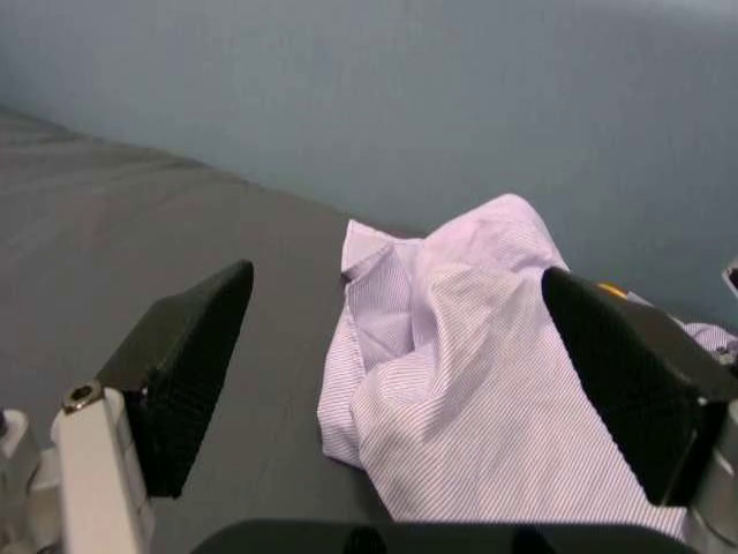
Q: Is the shirt at (484, 381) or the point at (97, 57) the nearer one? Use a full sentence.
A: In this photo, of the shirt at (484, 381) and the point at (97, 57), the one closer to the camera is the shirt at (484, 381).
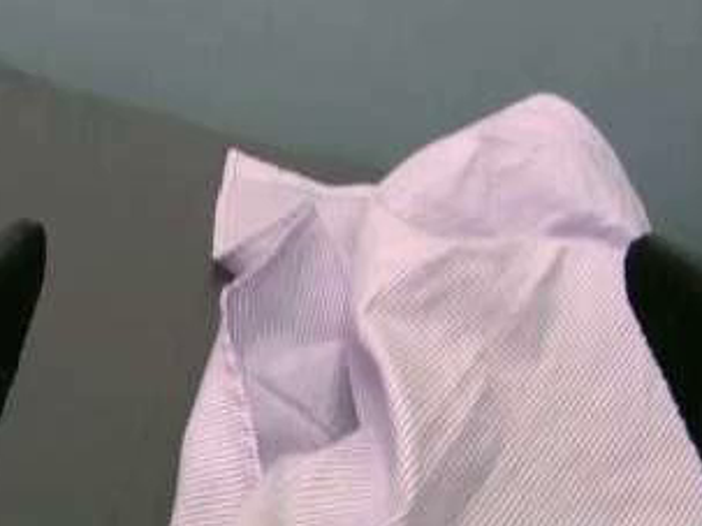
Q: Is the point at (385, 246) or the shirt at (464, 420) the nearer one? Use a full sentence.
A: In this photo, of the point at (385, 246) and the shirt at (464, 420), the one closer to the camera is the shirt at (464, 420).
